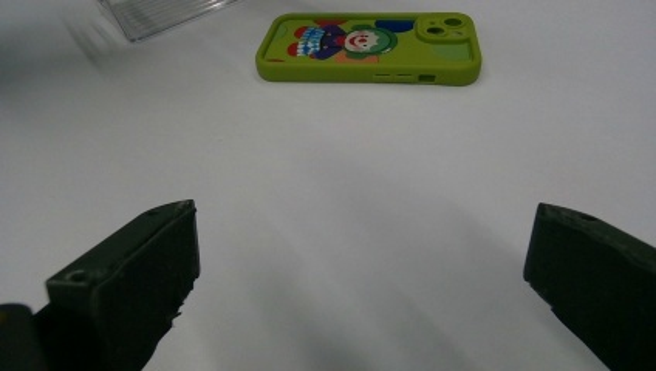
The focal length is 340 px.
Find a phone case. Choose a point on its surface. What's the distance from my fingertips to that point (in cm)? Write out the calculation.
Where the fingertips would meet: at (354, 205), depth ≈ 11.2 cm
Phone case: at (410, 48), depth ≈ 22.9 cm
Ahead = object depth − fingertip depth = 22.9 − 11.2 = 11.7 cm
Right of the fingertips ≈ 4.8 cm
Down from the fingertips ≈ -10.0 cm
Straight-line distance = √(ahead² + right² + down²) = √(11.7² + 4.8² + (-10.0)²) = 16.1 cm
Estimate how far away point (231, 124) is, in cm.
21.3
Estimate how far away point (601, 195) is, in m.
0.16
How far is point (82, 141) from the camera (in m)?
0.22
